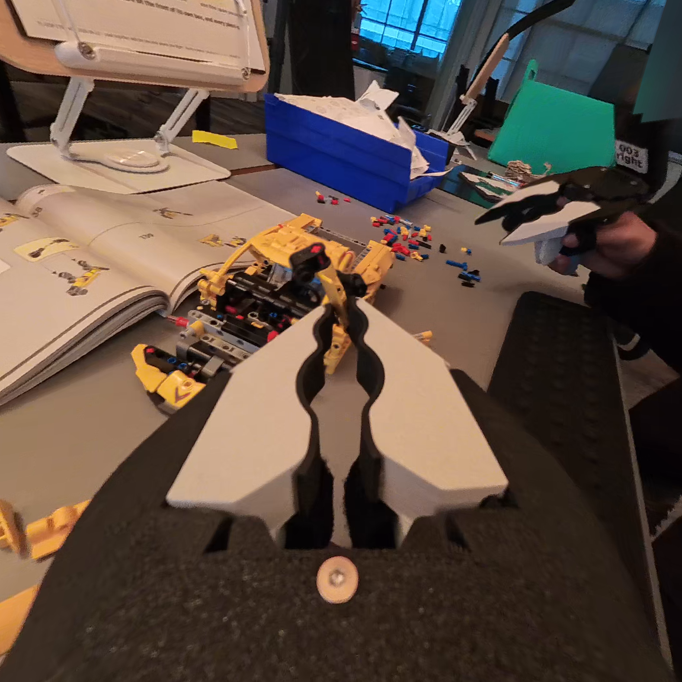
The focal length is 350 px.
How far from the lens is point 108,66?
318 mm

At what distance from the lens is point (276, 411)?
83 mm

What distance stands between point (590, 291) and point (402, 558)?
515 millimetres

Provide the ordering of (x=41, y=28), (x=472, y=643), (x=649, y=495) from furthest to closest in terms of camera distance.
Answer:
(x=649, y=495)
(x=41, y=28)
(x=472, y=643)

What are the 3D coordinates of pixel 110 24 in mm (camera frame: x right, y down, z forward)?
(-214, -293, 321)

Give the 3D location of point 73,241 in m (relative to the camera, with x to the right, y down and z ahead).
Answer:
(-0.216, -0.081, 0.283)

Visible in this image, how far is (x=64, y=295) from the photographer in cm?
22.5

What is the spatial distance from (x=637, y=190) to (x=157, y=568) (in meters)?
0.480

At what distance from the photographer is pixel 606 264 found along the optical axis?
39.8cm

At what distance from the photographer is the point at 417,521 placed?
0.198 feet

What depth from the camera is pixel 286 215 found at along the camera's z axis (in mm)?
474

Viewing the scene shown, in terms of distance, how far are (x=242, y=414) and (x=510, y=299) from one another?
0.439 m

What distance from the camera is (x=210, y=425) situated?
0.261ft

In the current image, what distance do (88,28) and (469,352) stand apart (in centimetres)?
45.1

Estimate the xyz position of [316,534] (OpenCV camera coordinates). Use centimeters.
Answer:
(-1.3, 9.9, 18.0)

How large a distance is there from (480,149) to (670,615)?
170.2 cm

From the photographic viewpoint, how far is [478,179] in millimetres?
956

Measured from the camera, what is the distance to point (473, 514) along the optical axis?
0.062 metres

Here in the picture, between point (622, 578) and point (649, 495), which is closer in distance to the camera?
point (622, 578)

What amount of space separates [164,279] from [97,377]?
91mm

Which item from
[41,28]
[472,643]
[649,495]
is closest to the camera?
[472,643]

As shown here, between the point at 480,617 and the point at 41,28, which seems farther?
the point at 41,28
